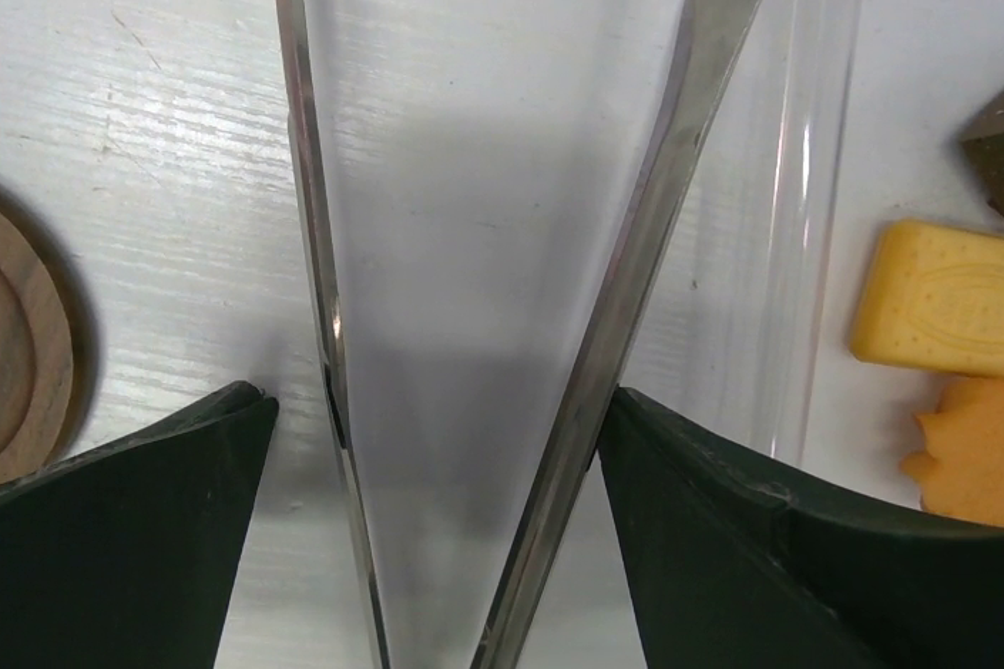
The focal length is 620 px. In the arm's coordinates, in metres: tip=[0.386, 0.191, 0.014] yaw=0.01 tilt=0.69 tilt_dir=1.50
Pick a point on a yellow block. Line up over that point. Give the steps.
Yellow block: pixel (967, 318)
Where the gripper would land: (429, 393)
Gap right in the image ≈ 0.133 m
Gap up in the image ≈ 0.022 m
Image right, in the arm's axes = (cos(yaw), sin(yaw)) = (cos(0.01), sin(0.01)) = (1.000, 0.010)
Image up, in the arm's axes = (-sin(yaw), cos(yaw)) = (-0.010, 1.000)
Move = gap right · image right + gap up · image up = 0.133 · (1.000, 0.010) + 0.022 · (-0.010, 1.000) = (0.133, 0.023) m
New position = tip + move = (0.386, 0.191) + (0.133, 0.023) = (0.519, 0.214) m
Distance to move = √(0.133² + 0.023²) = 0.135 m
Lined up to begin with (within 0.02 m)? 0.135 ≥ 0.02, so no
